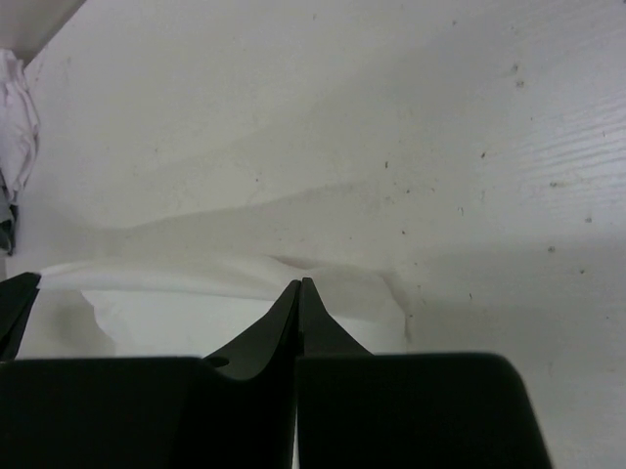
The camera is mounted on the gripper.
Question: How far away from the viewer does the point at x=338, y=343 sit?
A. 2.4 cm
B. 16.3 cm
C. 4.6 cm
D. 8.6 cm
Answer: D.

Question: The point at x=194, y=117 from the point at x=572, y=124, distance?
A. 44.1 cm
B. 26.7 cm
Answer: B.

Question: Distance from the point at x=568, y=16 to the point at x=102, y=403?
A. 21.6 cm
B. 14.5 cm
C. 48.1 cm
D. 32.2 cm
Answer: A.

Question: is the point at x=572, y=124 further away than 10 cm from cam
A. Yes
B. No
Answer: A.

Question: In this picture, how far from the camera is the point at x=65, y=257?
A. 25.3 cm
B. 48.6 cm
Answer: B.

Question: Let me know the depth of the point at x=194, y=117.
A. 70.4 cm
B. 31.9 cm
C. 104.5 cm
D. 47.4 cm
Answer: B.

Question: which is nearer, the point at x=102, y=403 or the point at x=506, y=181
A. the point at x=506, y=181
B. the point at x=102, y=403
Answer: B.

